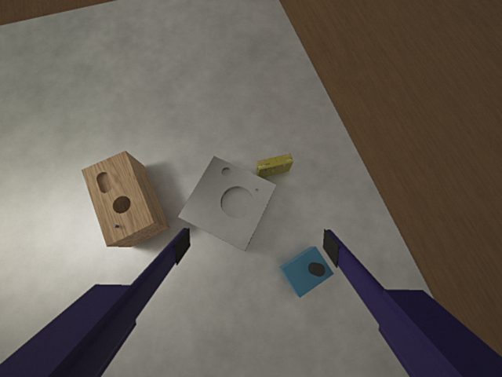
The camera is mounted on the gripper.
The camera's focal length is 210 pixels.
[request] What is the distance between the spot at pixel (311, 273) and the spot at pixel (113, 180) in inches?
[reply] 12.8 in.
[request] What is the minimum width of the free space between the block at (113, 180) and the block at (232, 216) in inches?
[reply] 1.0 in.
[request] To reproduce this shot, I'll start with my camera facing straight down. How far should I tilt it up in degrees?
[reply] 16 degrees.
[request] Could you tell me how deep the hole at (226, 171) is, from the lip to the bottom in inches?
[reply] 0.3 in.
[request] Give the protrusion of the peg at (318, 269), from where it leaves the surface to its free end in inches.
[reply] 0.9 in.
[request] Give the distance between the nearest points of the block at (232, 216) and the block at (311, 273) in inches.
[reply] 2.4 in.
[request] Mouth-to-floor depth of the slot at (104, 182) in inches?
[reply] 0.3 in.
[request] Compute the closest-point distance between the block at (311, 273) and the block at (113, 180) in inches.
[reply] 7.6 in.
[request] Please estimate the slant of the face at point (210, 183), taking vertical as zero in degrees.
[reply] 90 degrees.
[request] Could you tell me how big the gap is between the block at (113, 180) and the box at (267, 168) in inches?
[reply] 6.9 in.
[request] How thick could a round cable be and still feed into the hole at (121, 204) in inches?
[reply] 1.0 in.
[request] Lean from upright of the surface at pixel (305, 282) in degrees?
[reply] 90 degrees.
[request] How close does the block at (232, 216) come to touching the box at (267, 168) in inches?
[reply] 0.3 in.
